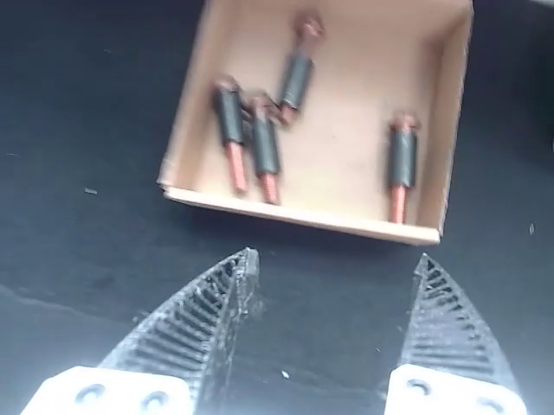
Less than 130 mm between the lens and the spot at pixel column 274, row 323? Return a boolean.
Answer: False
What distance is the spot at pixel column 80, row 286 from the camera at? Tell me briefly.
Answer: 260 mm.
How much distance separates the camera from the spot at pixel column 89, row 38? Tell me briefly.
Answer: 290 mm.
The spot at pixel column 387, row 51 to the spot at pixel column 80, row 286, how far? Answer in a sentence.
Answer: I get 263 mm.
what depth is the spot at pixel column 387, row 51 at
Answer in a sentence.
Answer: It's roughly 278 mm from the lens.
How far into the scene is the spot at pixel column 28, row 263, counting from the camera? Answer in a sentence.
Answer: That's 264 mm.
Does the camera see the spot at pixel column 119, row 255 at a greater distance than the spot at pixel column 59, row 392? Return a boolean.
Answer: True
What is the direct line distance between the spot at pixel column 89, row 38 and the spot at pixel column 119, row 255? Tell me briefly.
Answer: 161 mm
